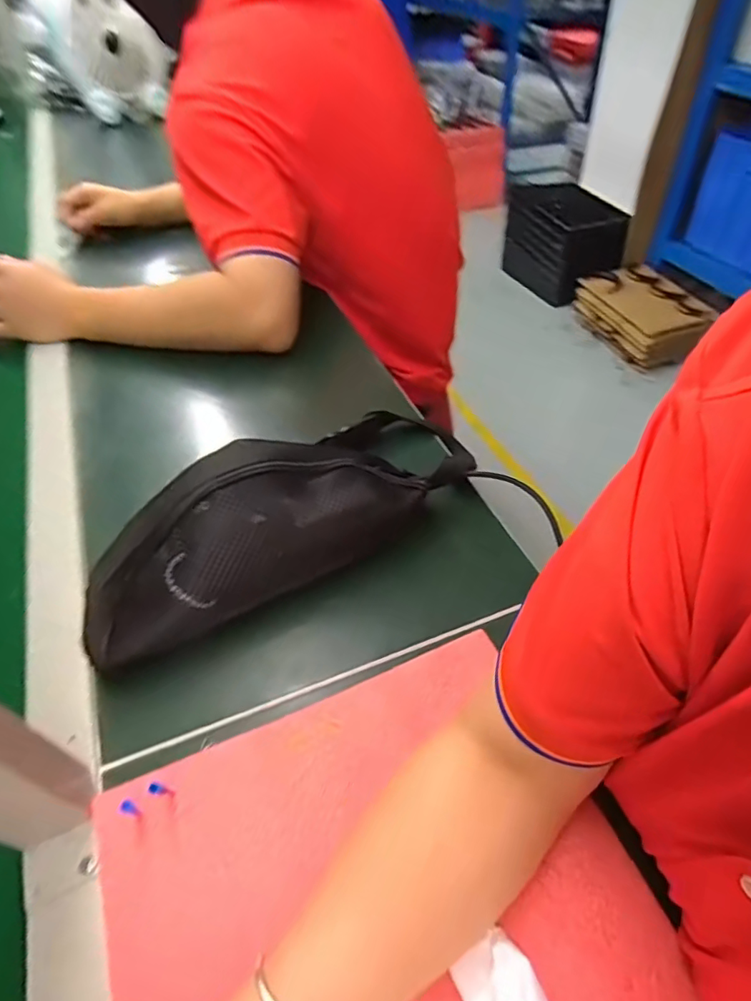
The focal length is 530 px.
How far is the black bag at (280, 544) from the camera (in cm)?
44.3
